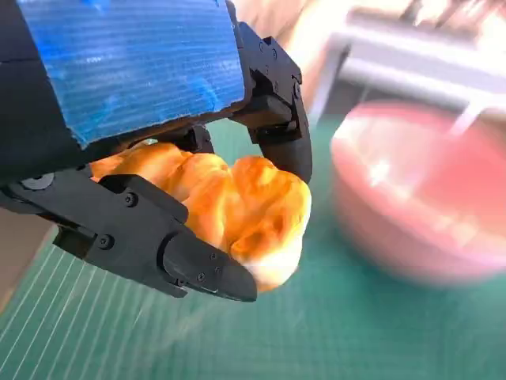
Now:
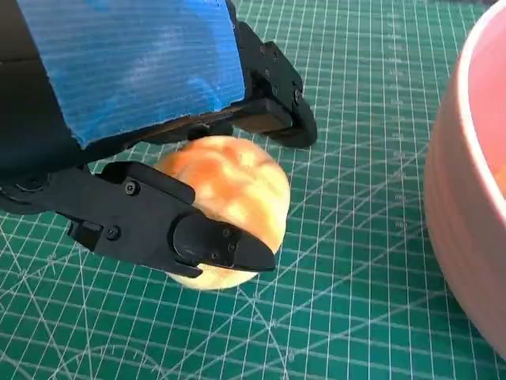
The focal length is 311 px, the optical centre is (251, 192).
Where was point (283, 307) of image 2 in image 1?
hidden
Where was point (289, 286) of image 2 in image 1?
hidden
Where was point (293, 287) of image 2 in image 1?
hidden
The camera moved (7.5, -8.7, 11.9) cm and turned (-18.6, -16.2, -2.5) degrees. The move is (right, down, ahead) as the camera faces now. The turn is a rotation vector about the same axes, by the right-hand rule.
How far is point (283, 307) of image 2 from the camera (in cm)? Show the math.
Same point in image 1: hidden, so can't triangulate
Depth by eye ≈ 15.8 cm
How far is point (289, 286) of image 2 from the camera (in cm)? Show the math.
Same point in image 1: hidden, so can't triangulate
Depth by eye ≈ 16.4 cm
